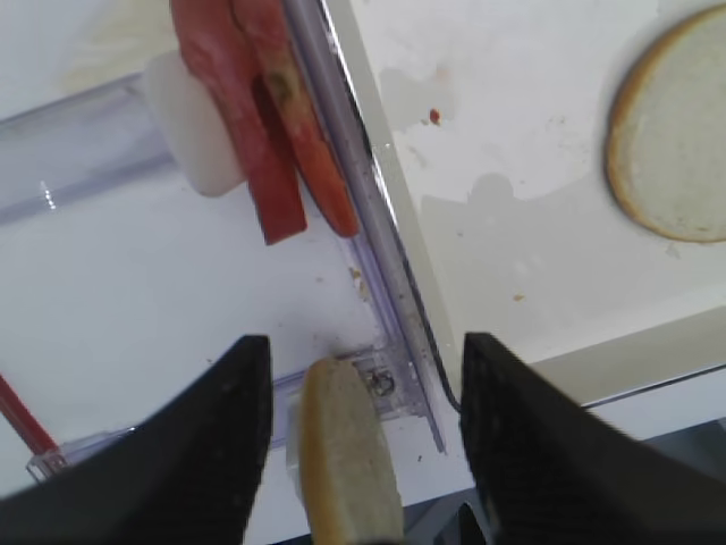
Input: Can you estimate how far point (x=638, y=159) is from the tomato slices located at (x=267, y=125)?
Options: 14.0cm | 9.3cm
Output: 14.0cm
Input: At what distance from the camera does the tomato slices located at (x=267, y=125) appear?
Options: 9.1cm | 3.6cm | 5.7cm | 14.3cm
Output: 14.3cm
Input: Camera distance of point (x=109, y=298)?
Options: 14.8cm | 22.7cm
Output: 22.7cm
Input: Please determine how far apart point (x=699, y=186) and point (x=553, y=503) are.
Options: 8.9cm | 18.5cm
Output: 18.5cm
